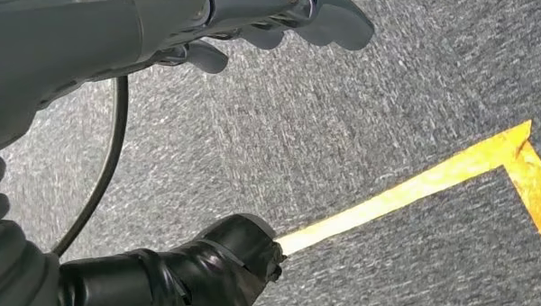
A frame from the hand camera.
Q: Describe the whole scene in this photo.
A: Black robotic parts, including a hand with dark fingers, reach in from the left over a grey speckled carpet. A strip of yellow tape runs across the carpet and bends at a corner on the right. A black cable curves between the dark parts on the left.
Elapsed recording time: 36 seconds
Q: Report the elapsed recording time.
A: The elapsed recording time is 36 seconds.
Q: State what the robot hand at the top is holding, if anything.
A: Nothing; it looks empty.
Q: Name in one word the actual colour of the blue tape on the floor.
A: Yellow
Q: How far is the carpet floor at <430, 81> from me, looking through this camera?
A: That's 0.179 metres.
